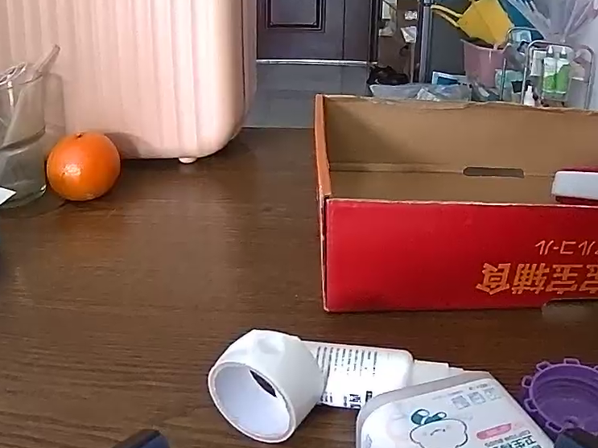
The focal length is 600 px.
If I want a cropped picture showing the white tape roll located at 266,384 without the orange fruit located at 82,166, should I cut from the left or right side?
left
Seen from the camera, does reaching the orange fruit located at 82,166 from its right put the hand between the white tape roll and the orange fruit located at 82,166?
yes
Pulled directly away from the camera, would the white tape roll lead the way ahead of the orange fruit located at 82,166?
no
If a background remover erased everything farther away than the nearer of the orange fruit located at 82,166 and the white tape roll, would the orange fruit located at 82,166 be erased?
yes
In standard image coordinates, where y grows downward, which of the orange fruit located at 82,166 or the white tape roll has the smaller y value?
the orange fruit
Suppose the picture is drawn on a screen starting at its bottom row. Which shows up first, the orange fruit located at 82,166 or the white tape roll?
the white tape roll
